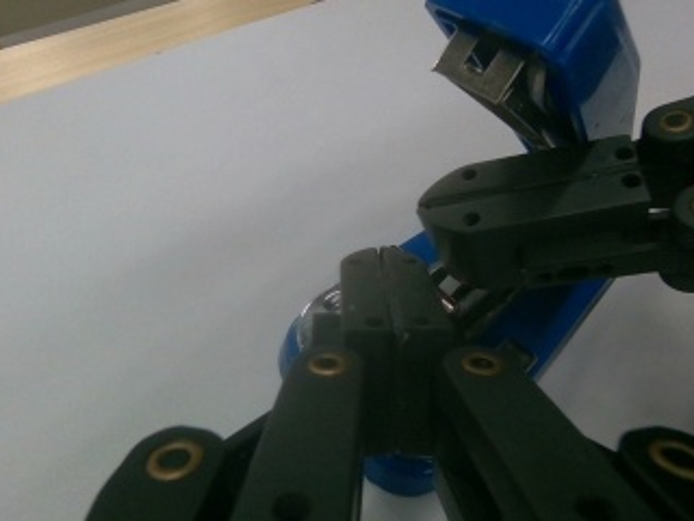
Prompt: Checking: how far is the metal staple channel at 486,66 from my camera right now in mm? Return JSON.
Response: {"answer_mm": 86}

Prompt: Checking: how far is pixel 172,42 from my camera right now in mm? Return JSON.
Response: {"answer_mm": 292}

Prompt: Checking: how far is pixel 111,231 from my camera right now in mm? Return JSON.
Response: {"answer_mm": 161}

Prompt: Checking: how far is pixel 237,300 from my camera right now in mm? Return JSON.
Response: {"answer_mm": 146}

